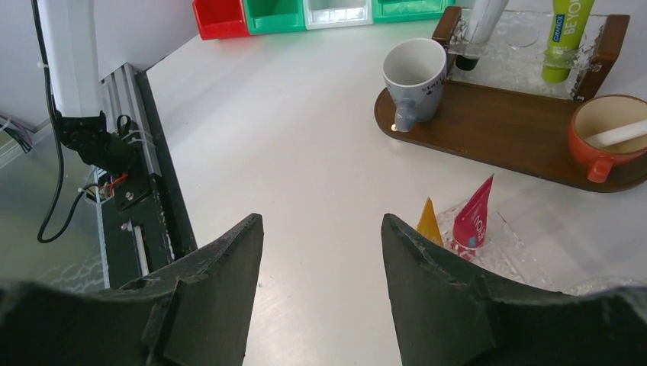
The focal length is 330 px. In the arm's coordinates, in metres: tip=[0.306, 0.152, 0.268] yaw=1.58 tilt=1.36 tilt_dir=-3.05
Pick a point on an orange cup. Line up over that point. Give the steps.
Orange cup: at (609, 112)
Spot straight below the gripper: (404, 292)
Gap right in the image: about 0.218 m
Gap up in the image: about 0.147 m
Image right, in the arm's axes = (cos(yaw), sin(yaw)) = (cos(1.58), sin(1.58)) = (-0.009, 1.000)
Image up, in the arm's axes = (-sin(yaw), cos(yaw)) = (-1.000, -0.009)
Move = gap right * image right + gap up * image up = 0.218 * (-0.009, 1.000) + 0.147 * (-1.000, -0.009) = (-0.149, 0.217) m
Goal = tip + move = (0.306, 0.152) + (-0.149, 0.217) = (0.157, 0.369) m
Length of the move = sqrt((-0.149)^2 + 0.217^2) = 0.263 m
Already lined up (within 0.02 m)? 0.263 >= 0.02, so no
